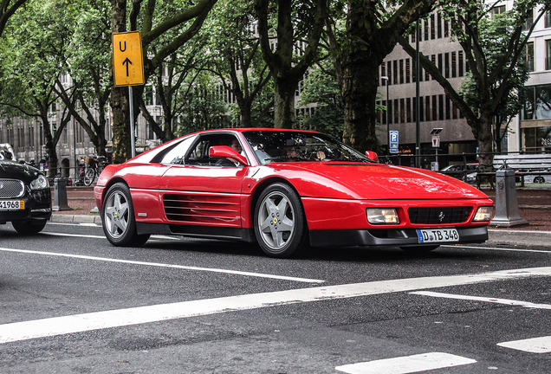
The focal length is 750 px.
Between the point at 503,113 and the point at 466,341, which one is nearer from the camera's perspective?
the point at 466,341

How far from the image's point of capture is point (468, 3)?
29.1 meters

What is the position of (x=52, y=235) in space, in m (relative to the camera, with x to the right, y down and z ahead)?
(-3.36, 0.72, 11.30)

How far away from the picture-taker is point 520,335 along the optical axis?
12.6 feet

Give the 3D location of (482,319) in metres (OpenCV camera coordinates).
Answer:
(1.17, 0.75, 4.25)

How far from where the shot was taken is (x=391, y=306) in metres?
4.69

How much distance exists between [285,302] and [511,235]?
5392 mm

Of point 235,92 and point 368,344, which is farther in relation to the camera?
point 235,92

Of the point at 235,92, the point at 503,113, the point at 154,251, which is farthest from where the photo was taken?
the point at 503,113

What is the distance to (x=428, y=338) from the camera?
3.79m

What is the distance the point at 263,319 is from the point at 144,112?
37.2 metres

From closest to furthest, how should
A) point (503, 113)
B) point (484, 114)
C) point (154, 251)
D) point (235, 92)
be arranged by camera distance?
point (154, 251)
point (484, 114)
point (235, 92)
point (503, 113)

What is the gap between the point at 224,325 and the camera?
4180 millimetres

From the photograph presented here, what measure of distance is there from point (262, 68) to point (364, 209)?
36528mm

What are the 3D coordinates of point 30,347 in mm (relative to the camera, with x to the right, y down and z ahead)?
(-1223, 803, 3754)

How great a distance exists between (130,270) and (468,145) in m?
59.4

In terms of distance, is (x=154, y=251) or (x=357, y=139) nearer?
(x=154, y=251)

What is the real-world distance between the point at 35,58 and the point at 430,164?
2857cm

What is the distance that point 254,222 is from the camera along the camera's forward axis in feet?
24.8

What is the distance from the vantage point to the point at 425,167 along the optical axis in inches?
734

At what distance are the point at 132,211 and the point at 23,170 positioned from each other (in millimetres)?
3082

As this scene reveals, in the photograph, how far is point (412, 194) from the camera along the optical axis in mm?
6875

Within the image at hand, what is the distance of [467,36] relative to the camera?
29.6m
